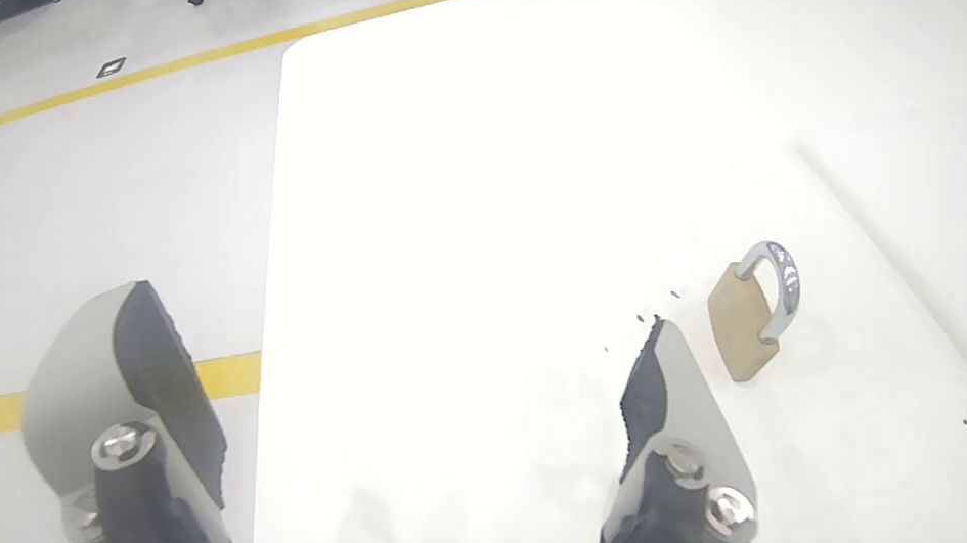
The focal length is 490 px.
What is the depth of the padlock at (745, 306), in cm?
21.5
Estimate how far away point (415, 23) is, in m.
0.446
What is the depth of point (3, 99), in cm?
237.0
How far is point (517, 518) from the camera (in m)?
0.210
